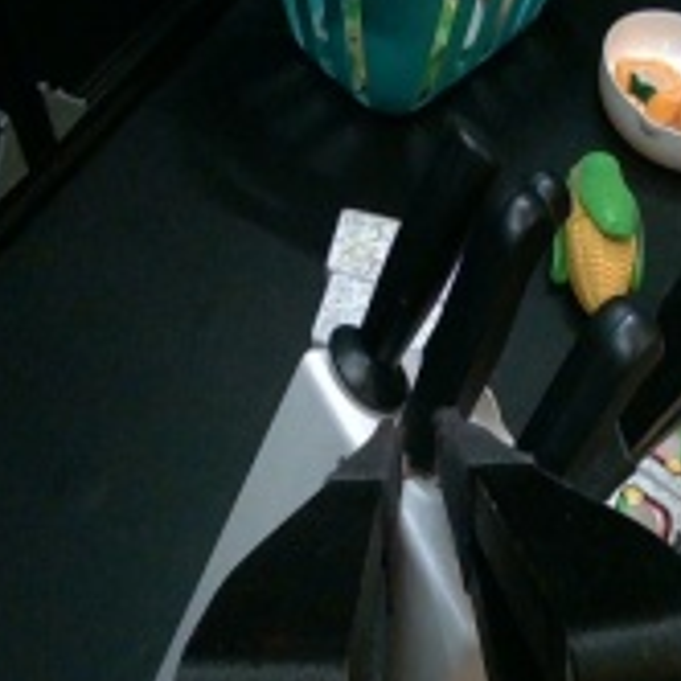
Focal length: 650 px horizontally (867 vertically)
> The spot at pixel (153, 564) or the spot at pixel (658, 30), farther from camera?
The spot at pixel (658, 30) is deeper.
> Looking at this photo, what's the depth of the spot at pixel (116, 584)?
Depth: 25.7 centimeters.
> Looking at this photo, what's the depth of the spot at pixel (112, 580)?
Approximately 25.8 centimeters.
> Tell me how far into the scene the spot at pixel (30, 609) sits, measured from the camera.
It's about 25.4 centimeters away.
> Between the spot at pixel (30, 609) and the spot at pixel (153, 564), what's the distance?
Close to 4.6 centimeters.
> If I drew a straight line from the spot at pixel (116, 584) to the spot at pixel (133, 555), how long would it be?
It's about 1.0 centimeters.
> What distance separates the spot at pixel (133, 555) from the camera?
26.2 centimeters, roughly.
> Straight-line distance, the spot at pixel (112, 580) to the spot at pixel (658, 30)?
Roughly 40.8 centimeters.
